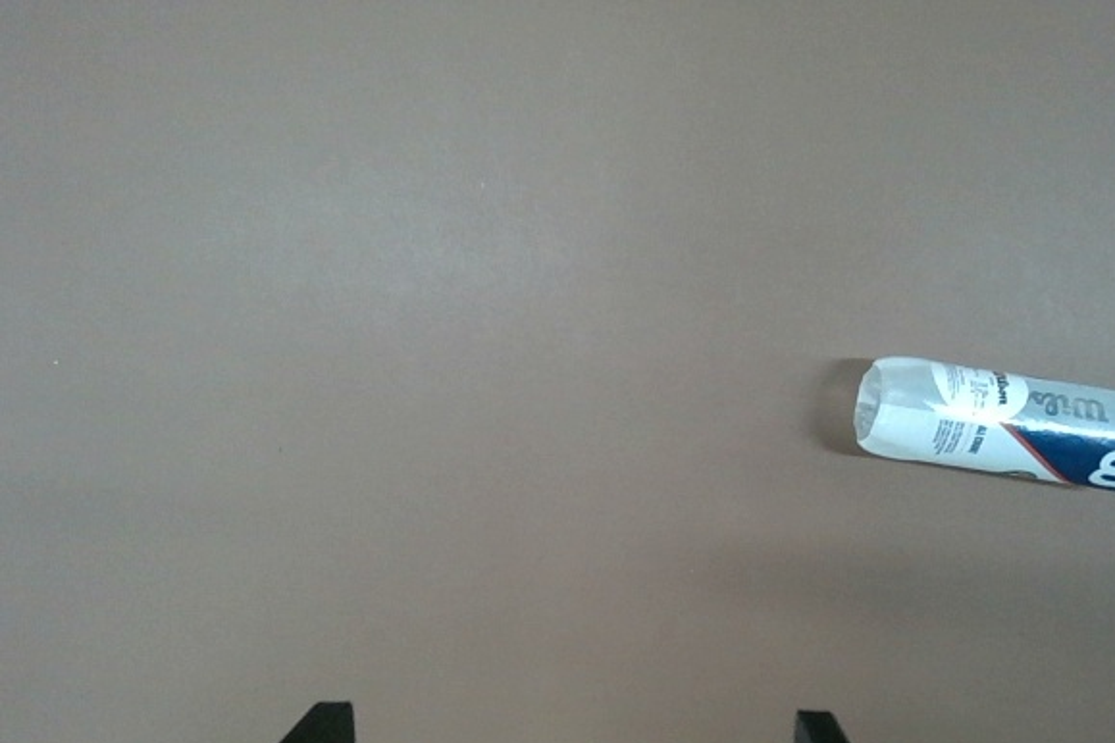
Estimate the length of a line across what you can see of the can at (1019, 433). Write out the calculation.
Actual size ≈ 6.9 cm
Opposite edges: (1013, 473), (1028, 378)
Size in pixels = sqrt((1028 - 1013)^2 + (473 - 378)^2) = 96 px
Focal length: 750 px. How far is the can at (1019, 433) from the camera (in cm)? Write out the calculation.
Distance from the camera = focal length * actual size / size in pixels = 750 * 6.9 / 96 = 53.9 cm
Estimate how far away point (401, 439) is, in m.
0.613
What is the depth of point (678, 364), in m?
0.594
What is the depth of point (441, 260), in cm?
58.7
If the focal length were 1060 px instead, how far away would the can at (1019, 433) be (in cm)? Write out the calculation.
Distance from the camera = focal length * actual size / size in pixels = 1060 * 6.9 / 96 = 76.2 cm
